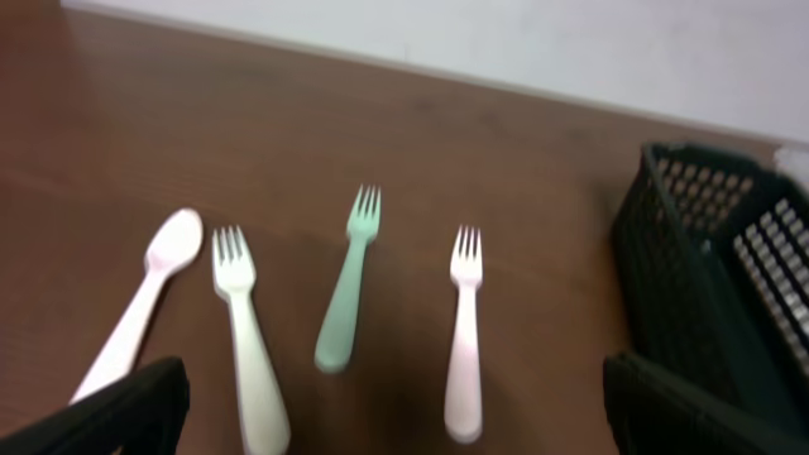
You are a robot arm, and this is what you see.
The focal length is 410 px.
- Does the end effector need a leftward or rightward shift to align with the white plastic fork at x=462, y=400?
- Right
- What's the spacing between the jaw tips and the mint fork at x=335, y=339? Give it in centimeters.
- 18.2 cm
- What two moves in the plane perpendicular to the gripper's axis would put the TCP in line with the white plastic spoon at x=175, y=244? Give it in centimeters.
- 17.0 cm to the left, then 7.0 cm down
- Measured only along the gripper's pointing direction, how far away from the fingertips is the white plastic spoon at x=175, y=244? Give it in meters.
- 0.192 m
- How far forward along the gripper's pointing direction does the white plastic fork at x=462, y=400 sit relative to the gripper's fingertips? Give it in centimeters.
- 10.8 cm
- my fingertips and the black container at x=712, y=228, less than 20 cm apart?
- No
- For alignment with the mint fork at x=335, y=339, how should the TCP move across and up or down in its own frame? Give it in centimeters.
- 4.7 cm to the left, then 11.0 cm down
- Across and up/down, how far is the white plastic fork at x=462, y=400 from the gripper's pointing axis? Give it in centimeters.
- 3.3 cm to the right, then 13.3 cm down
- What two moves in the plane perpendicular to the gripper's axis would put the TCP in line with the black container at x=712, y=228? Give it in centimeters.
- 28.0 cm to the right, then 9.3 cm down
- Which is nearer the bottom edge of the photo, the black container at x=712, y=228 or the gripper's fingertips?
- The gripper's fingertips
